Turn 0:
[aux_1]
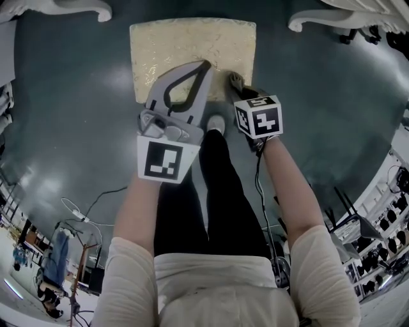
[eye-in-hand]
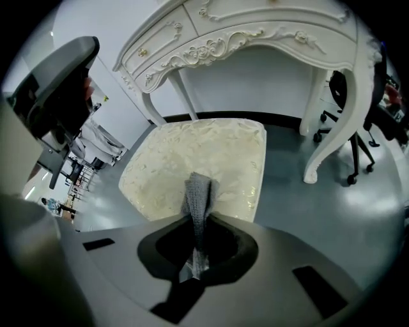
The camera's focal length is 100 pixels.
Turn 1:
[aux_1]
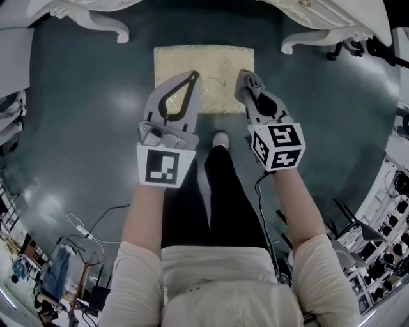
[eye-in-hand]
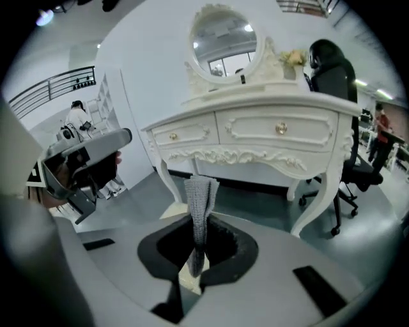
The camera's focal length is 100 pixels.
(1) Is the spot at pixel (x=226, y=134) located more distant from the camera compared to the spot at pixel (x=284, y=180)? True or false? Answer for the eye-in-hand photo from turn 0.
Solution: False
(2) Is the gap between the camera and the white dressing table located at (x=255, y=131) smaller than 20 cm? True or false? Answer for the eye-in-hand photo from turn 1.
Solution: False
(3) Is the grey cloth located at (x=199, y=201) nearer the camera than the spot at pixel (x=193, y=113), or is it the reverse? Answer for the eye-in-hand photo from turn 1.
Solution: It looks like the grey cloth located at (x=199, y=201) is nearer.
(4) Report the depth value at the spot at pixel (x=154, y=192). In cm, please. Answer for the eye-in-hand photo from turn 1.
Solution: Its depth is about 117.7 cm.
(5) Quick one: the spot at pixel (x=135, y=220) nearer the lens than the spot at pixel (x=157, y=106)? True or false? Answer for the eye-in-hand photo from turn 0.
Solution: True
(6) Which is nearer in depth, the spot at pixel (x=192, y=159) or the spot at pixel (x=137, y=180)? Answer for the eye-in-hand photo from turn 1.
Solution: That's the spot at pixel (x=192, y=159).
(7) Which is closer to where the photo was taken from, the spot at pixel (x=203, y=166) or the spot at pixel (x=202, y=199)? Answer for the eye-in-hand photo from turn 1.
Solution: That's the spot at pixel (x=202, y=199).
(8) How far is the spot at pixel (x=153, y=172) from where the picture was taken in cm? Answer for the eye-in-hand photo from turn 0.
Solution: Roughly 17.8 cm.
